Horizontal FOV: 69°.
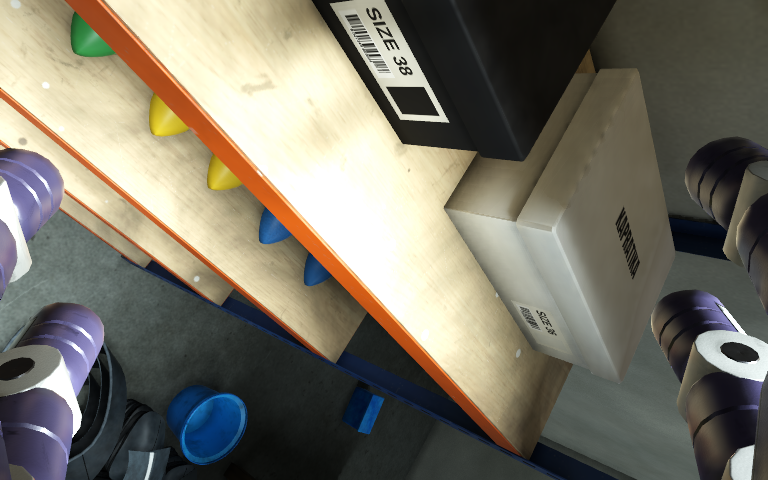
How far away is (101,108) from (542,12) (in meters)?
0.559

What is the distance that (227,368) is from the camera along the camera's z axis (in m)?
2.070

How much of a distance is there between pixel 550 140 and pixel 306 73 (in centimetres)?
25.4

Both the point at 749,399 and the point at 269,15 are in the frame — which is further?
the point at 269,15

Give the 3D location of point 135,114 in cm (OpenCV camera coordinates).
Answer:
(-32.5, -16.4, 73.5)

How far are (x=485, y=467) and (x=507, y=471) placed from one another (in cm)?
11.8

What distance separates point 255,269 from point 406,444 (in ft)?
7.741

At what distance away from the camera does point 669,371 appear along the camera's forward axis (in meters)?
1.407

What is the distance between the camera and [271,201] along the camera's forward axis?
0.429m

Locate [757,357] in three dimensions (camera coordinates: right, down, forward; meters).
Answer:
(0.115, 0.036, 0.173)

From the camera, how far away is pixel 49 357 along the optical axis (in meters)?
0.177

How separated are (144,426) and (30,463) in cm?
173.5

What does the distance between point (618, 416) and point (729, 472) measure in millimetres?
2009

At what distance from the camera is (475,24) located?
341 mm

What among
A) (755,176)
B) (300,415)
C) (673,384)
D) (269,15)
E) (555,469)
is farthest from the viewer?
(300,415)

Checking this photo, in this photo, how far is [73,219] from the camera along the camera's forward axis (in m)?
1.527

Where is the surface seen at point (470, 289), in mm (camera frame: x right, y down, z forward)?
(95, 54, 617)

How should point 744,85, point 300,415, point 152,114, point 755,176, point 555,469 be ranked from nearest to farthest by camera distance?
point 755,176, point 744,85, point 152,114, point 555,469, point 300,415

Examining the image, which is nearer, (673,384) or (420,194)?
(420,194)

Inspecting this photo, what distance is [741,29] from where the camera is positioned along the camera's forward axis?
60.0 cm

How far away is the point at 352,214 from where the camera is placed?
18.24 inches

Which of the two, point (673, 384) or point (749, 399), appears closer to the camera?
point (749, 399)

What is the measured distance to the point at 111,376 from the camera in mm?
1621
